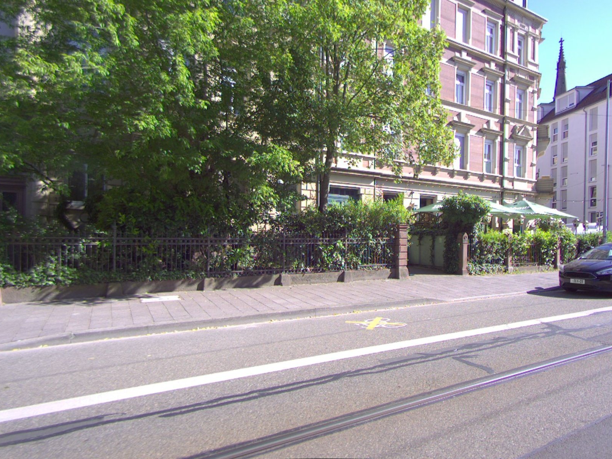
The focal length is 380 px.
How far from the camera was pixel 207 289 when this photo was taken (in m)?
8.90

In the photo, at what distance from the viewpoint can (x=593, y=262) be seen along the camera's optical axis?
10.1m

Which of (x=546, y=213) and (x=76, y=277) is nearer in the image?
(x=76, y=277)

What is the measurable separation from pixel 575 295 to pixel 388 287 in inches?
190

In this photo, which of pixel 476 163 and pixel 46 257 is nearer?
pixel 46 257

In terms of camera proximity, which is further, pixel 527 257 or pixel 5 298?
pixel 527 257

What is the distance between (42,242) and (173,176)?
113 inches

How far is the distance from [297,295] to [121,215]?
4215 millimetres

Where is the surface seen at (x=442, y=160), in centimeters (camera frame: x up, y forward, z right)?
(212, 1170, 433)

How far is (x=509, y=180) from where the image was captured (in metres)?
23.7

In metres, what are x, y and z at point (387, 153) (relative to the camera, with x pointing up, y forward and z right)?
(2.19, 11.14, 2.44)

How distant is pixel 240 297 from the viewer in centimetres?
808

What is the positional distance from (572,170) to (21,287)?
163 feet

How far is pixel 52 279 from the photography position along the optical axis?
7.78 meters

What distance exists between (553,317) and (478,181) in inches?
670

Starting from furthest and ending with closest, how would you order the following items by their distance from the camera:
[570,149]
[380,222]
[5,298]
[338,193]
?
1. [570,149]
2. [338,193]
3. [380,222]
4. [5,298]

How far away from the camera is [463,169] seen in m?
21.7

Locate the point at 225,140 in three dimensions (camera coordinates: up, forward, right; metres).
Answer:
(2.00, 9.02, -1.89)

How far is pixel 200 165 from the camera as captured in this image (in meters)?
8.86

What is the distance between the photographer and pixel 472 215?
12.8m

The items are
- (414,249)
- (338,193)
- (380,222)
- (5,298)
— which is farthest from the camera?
(338,193)

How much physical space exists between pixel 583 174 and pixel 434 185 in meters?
30.4

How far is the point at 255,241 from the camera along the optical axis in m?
9.74
